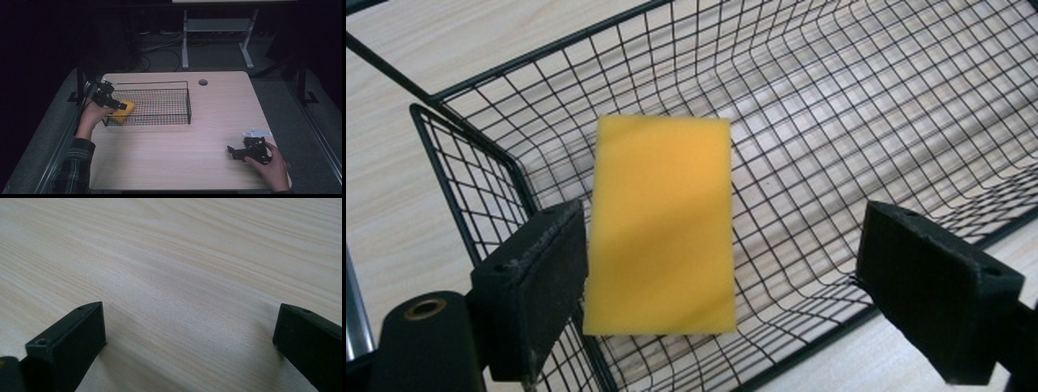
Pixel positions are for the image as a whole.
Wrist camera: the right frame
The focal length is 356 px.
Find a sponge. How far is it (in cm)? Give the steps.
Location: (660, 225)
Opposite edges: (659, 116), (659, 334)
Apparent size = 334 - 116 = 218 px
True size ~ 10.5 cm
Depth = focal length * true size / apparent size = 356 * 10.5 / 218 = 17.1 cm
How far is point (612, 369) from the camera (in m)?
0.187
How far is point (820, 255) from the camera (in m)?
0.202
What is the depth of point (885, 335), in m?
0.194
